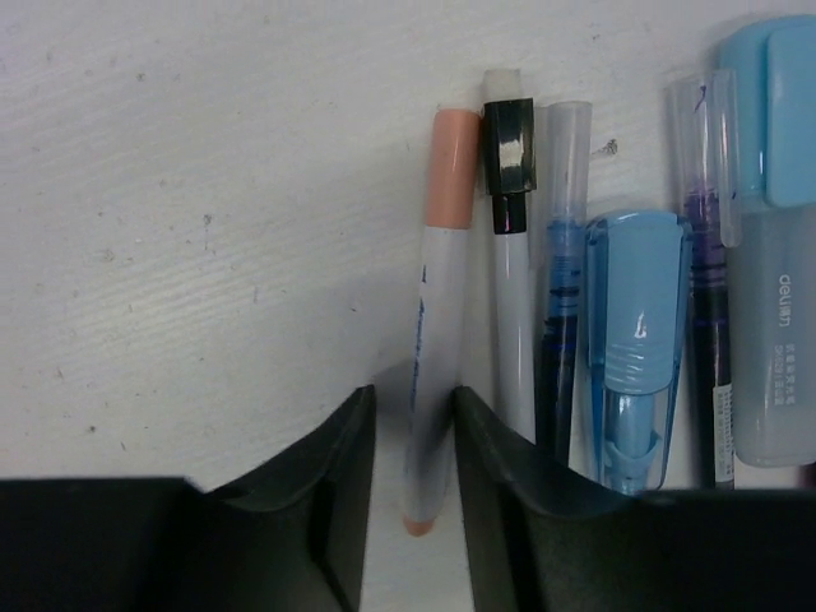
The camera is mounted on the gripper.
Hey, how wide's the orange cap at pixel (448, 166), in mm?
12
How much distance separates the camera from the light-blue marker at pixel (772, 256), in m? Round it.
0.13
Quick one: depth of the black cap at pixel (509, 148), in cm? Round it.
13
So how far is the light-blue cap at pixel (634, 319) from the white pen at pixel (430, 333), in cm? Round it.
5
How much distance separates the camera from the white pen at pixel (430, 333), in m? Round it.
0.14
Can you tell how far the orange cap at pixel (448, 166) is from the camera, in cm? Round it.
13
